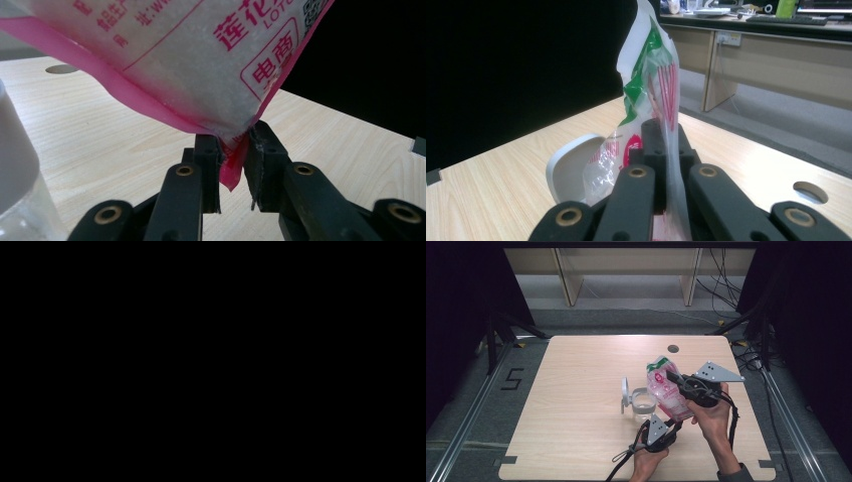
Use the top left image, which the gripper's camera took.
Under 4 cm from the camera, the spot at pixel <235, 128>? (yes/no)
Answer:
No
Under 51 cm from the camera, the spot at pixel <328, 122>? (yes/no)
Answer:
Yes
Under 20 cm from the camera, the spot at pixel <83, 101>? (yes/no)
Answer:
No
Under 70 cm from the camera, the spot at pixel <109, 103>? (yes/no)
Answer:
Yes
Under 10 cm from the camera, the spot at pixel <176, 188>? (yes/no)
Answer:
Yes
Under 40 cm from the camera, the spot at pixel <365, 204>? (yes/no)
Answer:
Yes
